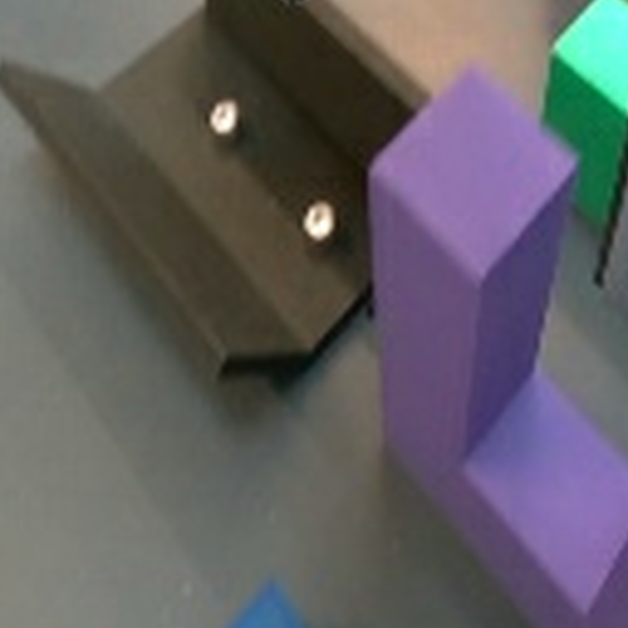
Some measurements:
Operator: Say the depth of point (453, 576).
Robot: Approximately 217 millimetres.
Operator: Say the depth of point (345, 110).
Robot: Approximately 256 millimetres.
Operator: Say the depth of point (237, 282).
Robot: Approximately 249 millimetres.
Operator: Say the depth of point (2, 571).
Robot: Approximately 233 millimetres.
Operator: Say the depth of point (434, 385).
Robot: Approximately 180 millimetres.
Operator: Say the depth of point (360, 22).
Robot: Approximately 307 millimetres.
